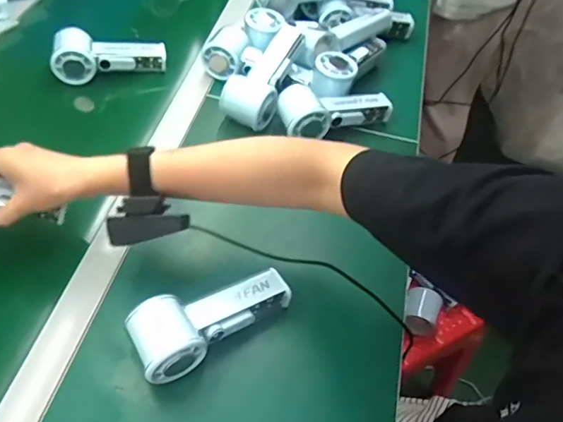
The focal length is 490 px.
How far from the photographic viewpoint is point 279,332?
1.572ft

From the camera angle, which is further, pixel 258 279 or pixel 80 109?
pixel 80 109

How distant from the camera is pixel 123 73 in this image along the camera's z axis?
28.20 inches

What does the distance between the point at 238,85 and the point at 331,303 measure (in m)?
0.319

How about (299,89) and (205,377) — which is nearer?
(205,377)

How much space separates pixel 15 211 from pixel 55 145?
35.9 centimetres

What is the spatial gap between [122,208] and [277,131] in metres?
0.314

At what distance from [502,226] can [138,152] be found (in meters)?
0.296

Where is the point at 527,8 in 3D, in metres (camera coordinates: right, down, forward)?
(0.537, -0.444, 1.124)

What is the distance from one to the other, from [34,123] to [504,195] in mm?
687

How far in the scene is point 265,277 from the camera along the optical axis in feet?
1.588

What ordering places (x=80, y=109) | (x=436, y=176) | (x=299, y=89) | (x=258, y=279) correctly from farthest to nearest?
(x=80, y=109), (x=299, y=89), (x=258, y=279), (x=436, y=176)

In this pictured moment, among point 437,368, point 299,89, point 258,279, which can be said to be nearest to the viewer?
point 258,279

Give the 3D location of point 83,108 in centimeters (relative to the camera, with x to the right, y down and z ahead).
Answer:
(-30.4, -15.7, 74.2)

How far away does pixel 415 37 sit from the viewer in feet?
2.790

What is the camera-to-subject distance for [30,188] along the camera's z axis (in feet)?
1.424

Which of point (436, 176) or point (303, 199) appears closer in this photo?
point (436, 176)

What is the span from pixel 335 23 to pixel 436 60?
355 mm

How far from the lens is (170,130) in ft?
2.628

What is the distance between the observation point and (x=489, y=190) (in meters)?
0.315

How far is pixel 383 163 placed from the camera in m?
0.397

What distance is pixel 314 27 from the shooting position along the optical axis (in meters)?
0.730

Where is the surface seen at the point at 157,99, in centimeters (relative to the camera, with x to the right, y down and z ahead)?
(-19.4, -17.4, 76.1)
